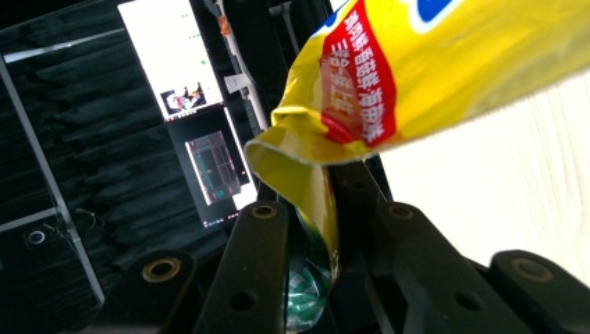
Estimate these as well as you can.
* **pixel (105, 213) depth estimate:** 2.2 metres
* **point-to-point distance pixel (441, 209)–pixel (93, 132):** 2.4 metres
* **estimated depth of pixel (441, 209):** 0.4 metres
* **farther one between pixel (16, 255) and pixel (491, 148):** pixel (16, 255)
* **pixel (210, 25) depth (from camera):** 1.7 metres
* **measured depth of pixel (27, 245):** 2.1 metres
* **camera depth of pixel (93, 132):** 2.1 metres
